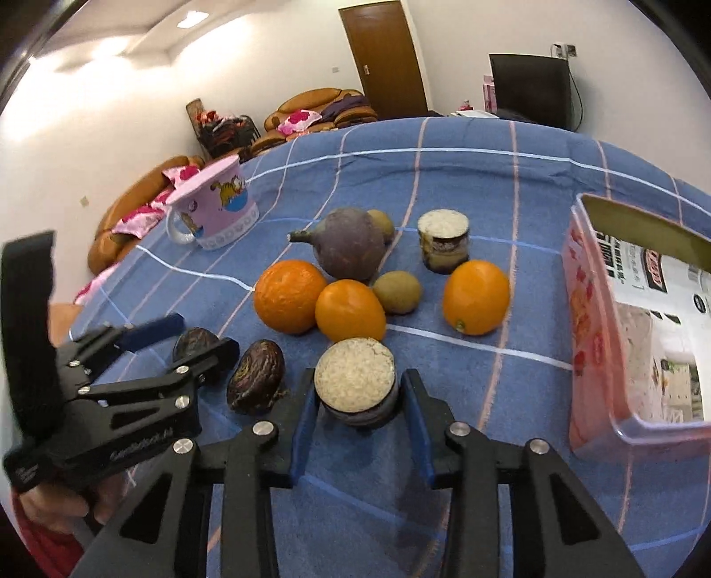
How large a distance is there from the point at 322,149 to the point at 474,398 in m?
0.302

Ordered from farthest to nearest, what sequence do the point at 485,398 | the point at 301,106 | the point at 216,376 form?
the point at 301,106
the point at 216,376
the point at 485,398

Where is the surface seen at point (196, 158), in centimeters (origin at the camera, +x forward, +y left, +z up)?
(284.5, 221.0, 202.0)

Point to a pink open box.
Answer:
(639, 311)

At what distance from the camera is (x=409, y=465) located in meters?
0.102

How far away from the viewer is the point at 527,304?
0.459ft

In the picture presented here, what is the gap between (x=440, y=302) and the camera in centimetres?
15.8

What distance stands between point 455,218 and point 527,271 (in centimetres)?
6.0

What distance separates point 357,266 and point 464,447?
0.121 meters

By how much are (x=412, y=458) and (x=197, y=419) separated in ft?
0.316

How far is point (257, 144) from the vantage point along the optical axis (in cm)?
271.9

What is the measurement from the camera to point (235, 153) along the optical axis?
2.778 meters

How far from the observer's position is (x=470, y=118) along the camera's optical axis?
20.8 cm

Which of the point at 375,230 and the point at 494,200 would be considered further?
the point at 494,200

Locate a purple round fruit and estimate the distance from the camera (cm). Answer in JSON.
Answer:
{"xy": [349, 244], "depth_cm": 15.8}

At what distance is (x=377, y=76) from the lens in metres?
2.900

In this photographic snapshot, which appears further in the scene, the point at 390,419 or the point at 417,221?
the point at 417,221

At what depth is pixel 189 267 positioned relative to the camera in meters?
0.278

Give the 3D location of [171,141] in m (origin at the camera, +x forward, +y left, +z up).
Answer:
(2.721, 2.723, 2.404)
